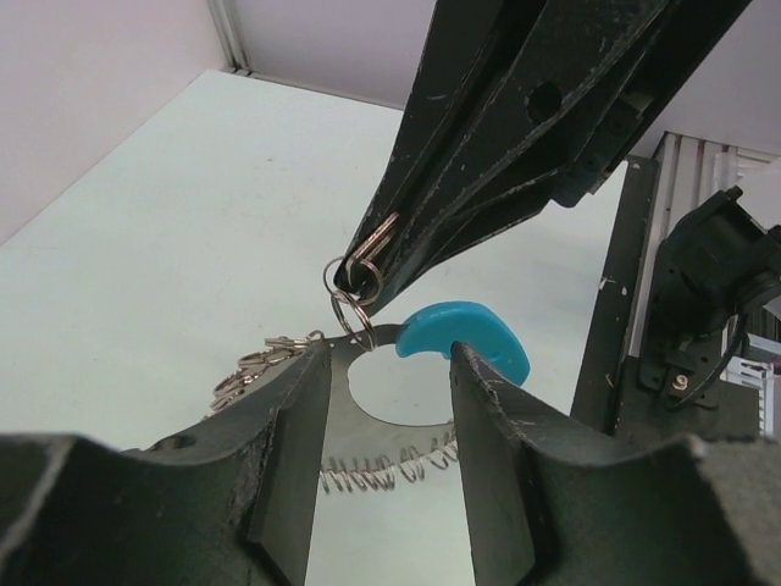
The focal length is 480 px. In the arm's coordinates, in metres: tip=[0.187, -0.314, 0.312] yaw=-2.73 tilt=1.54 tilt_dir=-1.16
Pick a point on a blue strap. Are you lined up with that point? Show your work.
Blue strap: pixel (441, 324)
Going straight down, the gripper lands at: (410, 541)
Offset right in the image ≈ 0.019 m
Offset up in the image ≈ 0.022 m
Image right, in the arm's axes = (cos(yaw), sin(yaw)) = (cos(-2.73), sin(-2.73)) = (-0.916, -0.400)
Image up, in the arm's axes = (-sin(yaw), cos(yaw)) = (0.400, -0.916)
Move = offset right × image right + offset up × image up = 0.019 × (-0.916, -0.400) + 0.022 × (0.400, -0.916) = (-0.009, -0.028) m
Goal = tip + move = (0.187, -0.314) + (-0.009, -0.028) = (0.178, -0.342) m
Length of the move = √((-0.009)² + (-0.028)²) = 0.029 m
Lined up (within 0.02 m)? 0.029 ≥ 0.02, so no
